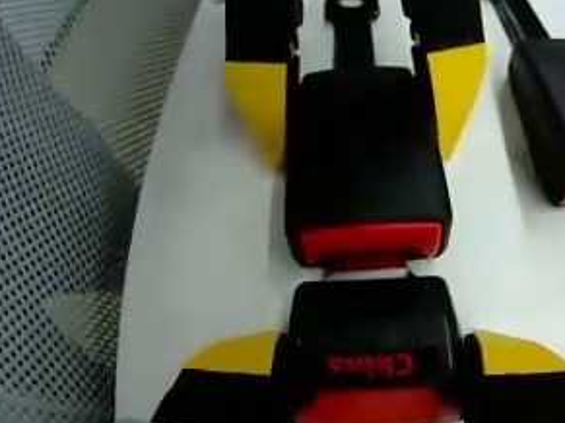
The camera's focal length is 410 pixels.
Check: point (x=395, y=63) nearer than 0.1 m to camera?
no
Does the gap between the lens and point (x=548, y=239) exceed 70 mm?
yes
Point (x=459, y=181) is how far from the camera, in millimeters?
About 146 mm from the camera.
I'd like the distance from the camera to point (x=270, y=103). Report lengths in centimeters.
About 13.8 cm.
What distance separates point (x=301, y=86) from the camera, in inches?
It's roughly 5.8 in from the lens.
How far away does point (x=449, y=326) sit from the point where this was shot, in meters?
Roughly 0.106 m from the viewpoint.
